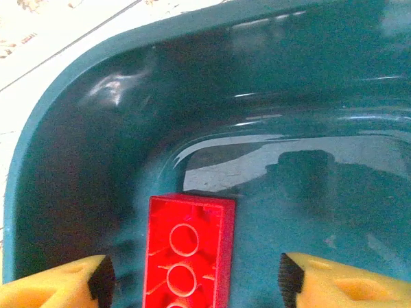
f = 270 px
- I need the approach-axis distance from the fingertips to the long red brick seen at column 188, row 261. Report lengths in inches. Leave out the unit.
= 0.4
